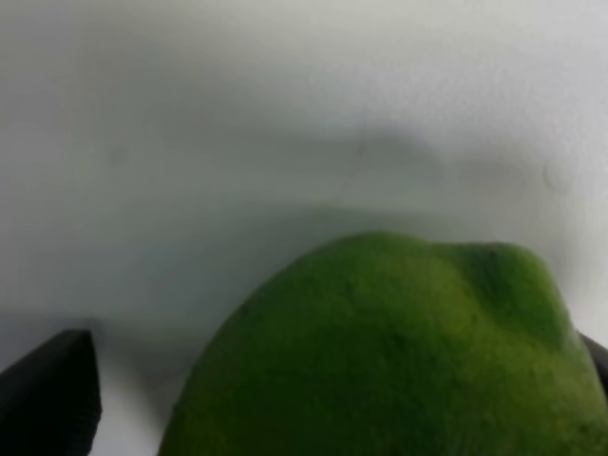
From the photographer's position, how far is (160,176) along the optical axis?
10.8 centimetres

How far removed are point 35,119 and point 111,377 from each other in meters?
0.050

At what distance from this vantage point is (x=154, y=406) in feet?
0.391

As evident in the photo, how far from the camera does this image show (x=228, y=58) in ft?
0.335

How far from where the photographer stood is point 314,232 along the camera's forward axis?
0.109m

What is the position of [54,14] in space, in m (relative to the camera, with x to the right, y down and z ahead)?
(-0.044, -0.037, 0.102)

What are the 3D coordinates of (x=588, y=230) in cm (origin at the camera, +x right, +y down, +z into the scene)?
(5.1, 0.0, 10.6)

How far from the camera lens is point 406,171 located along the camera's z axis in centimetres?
10.5

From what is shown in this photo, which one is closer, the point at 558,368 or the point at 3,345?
the point at 558,368

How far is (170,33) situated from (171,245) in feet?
0.126

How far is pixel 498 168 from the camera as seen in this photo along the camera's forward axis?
105mm

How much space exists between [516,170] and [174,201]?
0.063 metres

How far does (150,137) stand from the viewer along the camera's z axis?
0.106 meters

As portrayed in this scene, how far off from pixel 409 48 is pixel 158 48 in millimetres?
44

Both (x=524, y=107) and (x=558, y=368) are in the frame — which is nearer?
(x=558, y=368)

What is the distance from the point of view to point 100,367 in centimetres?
10.7

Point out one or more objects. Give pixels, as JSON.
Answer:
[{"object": "lime", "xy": [389, 352]}]

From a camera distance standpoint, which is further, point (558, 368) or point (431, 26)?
point (431, 26)
